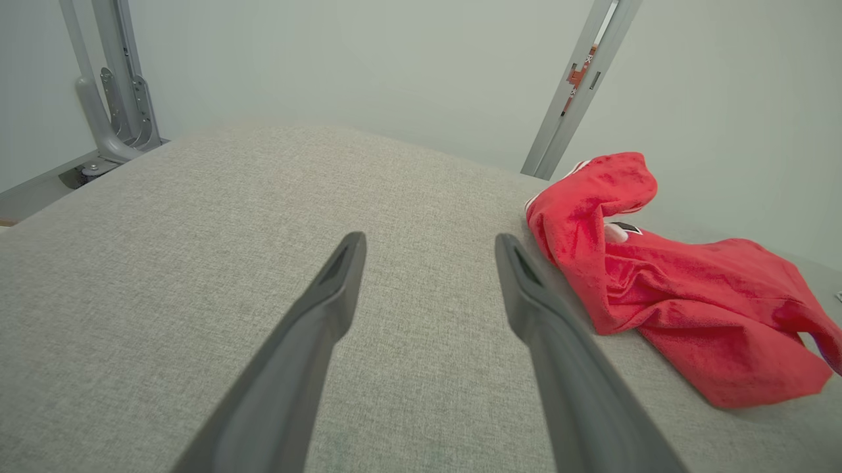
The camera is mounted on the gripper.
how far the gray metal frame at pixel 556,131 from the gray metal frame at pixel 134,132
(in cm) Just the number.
105.9
